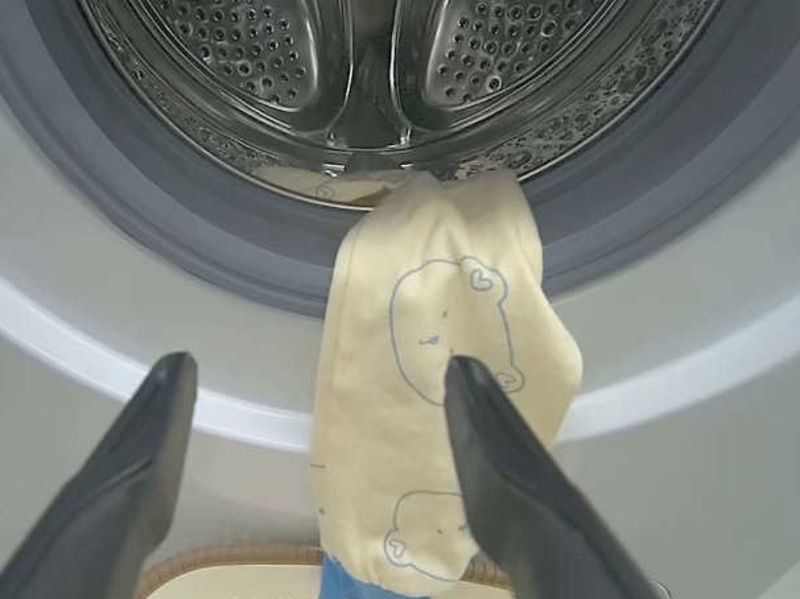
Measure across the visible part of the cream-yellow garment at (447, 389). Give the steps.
True size ~ 21.1 cm
Opposite edges: (423, 595), (472, 178)
Apparent size = sqrt((472 - 423)**2 + (595 - 178)**2) = 420 px
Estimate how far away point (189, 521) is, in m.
0.369
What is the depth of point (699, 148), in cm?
25.3
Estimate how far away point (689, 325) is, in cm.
29.3
